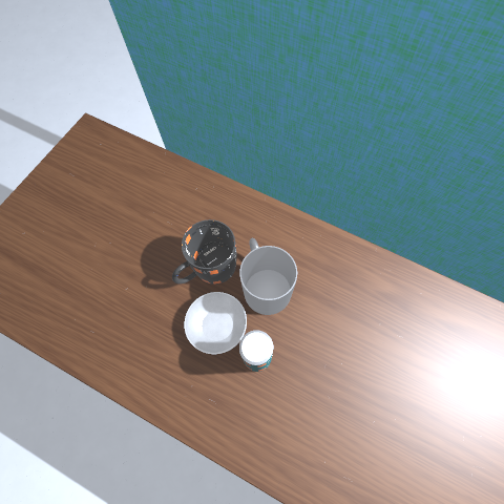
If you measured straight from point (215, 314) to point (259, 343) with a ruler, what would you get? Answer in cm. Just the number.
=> 17.5
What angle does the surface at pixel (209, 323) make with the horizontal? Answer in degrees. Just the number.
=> 0
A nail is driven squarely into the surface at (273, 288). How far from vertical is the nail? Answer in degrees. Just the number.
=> 0
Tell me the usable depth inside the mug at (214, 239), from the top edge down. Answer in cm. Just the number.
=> 10.2
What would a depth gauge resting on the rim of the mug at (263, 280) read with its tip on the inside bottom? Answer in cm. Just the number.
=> 11.5
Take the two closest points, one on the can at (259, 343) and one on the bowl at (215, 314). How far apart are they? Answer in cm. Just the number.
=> 1.3
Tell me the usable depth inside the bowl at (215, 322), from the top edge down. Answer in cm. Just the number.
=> 3.0
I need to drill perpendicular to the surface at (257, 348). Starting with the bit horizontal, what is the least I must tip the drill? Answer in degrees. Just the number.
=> 90
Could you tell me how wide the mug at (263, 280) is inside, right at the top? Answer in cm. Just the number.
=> 9.4
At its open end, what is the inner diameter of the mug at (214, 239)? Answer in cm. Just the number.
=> 9.2
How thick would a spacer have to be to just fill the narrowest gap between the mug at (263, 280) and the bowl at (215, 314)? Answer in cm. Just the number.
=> 1.3
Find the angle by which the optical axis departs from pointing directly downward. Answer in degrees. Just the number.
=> 22
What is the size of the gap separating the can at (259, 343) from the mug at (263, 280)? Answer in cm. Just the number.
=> 5.3
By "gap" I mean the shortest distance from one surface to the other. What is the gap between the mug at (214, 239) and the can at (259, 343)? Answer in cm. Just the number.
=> 13.0
